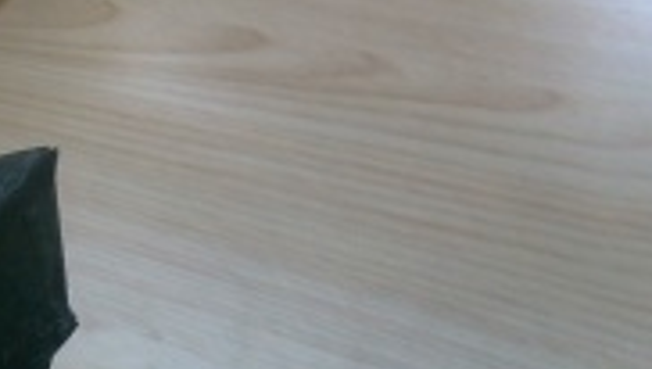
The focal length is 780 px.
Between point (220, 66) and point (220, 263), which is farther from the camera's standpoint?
point (220, 66)

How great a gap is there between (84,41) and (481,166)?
12.5 centimetres

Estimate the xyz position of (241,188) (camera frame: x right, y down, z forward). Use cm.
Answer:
(-2.1, 0.1, 19.7)

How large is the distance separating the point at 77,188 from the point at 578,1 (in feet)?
0.495

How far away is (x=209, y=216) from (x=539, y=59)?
0.099m

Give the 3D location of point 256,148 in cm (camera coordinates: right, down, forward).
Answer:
(-1.8, -1.0, 20.5)

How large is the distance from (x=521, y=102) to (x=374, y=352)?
0.262 feet

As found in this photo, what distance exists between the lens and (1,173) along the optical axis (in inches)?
3.30

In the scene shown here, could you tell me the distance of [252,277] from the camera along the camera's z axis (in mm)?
183

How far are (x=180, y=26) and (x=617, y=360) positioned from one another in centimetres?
15.1

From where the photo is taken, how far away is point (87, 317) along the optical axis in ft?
0.592

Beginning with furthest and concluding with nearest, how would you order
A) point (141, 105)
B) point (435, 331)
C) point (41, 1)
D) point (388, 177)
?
point (41, 1) → point (141, 105) → point (388, 177) → point (435, 331)

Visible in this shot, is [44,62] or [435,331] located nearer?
[435,331]

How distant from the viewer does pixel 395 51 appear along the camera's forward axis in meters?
0.220

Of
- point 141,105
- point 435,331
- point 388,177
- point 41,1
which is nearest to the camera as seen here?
point 435,331

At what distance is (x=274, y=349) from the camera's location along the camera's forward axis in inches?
6.78

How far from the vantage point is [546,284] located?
17.6 centimetres

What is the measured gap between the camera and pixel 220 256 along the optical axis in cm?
18.7

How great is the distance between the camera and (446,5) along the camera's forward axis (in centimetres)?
22.9

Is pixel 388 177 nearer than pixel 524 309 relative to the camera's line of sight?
No

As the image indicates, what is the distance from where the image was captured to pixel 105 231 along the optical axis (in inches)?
7.61

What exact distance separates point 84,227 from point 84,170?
0.71 inches

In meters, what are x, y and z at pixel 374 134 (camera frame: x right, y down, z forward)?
(0.013, -0.013, 0.204)
